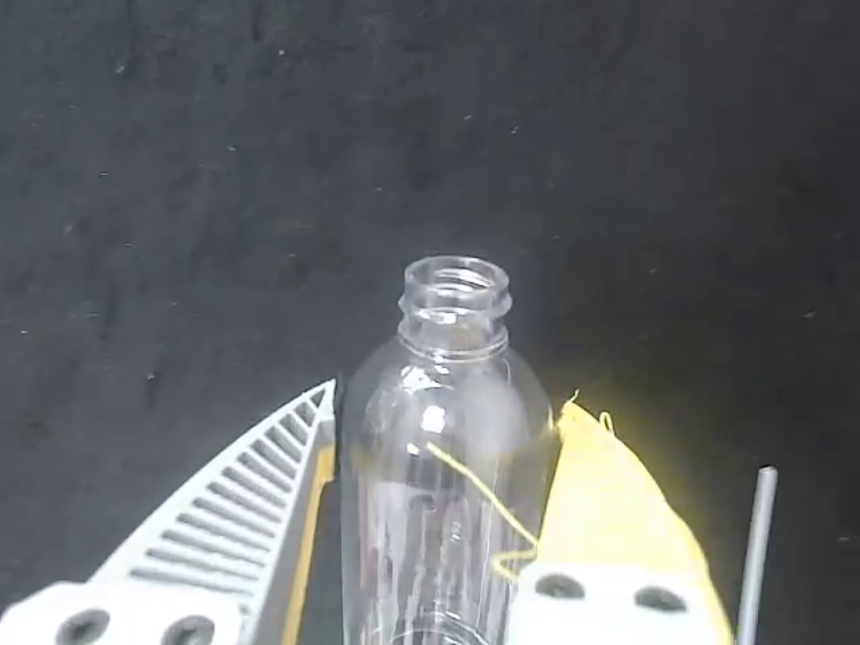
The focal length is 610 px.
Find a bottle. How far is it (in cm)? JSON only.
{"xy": [446, 389], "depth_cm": 11.2}
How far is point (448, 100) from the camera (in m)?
0.194
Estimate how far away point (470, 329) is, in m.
0.113
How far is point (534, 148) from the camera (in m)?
0.192
